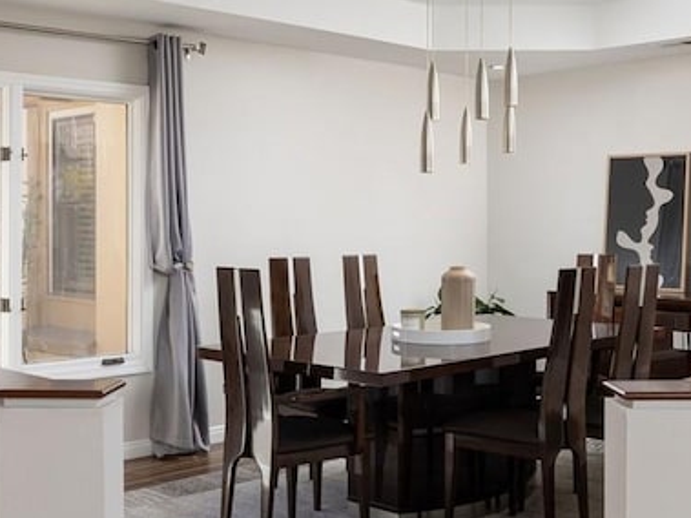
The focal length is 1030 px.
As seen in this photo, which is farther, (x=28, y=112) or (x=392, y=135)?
(x=392, y=135)

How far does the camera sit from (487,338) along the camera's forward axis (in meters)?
4.74

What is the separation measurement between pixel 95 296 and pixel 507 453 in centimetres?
268

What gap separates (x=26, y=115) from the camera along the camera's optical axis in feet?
17.8

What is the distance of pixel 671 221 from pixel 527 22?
5.31ft

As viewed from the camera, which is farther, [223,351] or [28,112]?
[28,112]

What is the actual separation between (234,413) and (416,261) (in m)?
3.52

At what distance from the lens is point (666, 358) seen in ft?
18.7

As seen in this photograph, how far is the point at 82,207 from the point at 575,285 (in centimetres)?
291

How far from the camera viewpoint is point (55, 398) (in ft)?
8.42

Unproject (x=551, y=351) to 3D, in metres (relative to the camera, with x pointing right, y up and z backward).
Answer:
(0.83, -0.37, -4.14)

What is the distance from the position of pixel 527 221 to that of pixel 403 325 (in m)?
3.11

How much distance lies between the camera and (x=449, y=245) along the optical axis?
7.69m

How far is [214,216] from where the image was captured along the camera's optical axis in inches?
243

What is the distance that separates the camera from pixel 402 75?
289 inches

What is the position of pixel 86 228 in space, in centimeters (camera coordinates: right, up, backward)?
(-143, 17, -575)

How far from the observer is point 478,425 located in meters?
4.25

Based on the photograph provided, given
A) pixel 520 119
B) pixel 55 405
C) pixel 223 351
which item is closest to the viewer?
pixel 55 405

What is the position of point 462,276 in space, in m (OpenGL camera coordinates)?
(0.54, -0.08, -4.80)

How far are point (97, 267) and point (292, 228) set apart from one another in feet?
4.39

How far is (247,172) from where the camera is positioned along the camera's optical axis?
20.8ft

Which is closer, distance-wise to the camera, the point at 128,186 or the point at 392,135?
the point at 128,186

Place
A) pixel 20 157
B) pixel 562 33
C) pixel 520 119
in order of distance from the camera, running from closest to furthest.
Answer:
pixel 20 157 → pixel 562 33 → pixel 520 119
